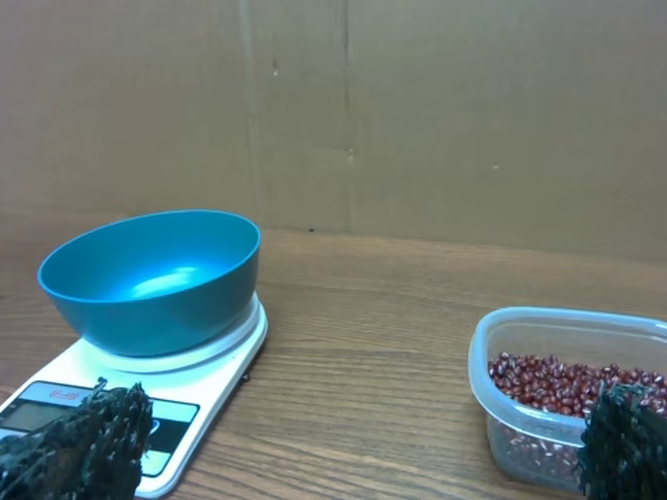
the white scale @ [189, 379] from gripper fingertips:
290 mm
finger-to-blue bowl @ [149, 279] gap:
400 mm
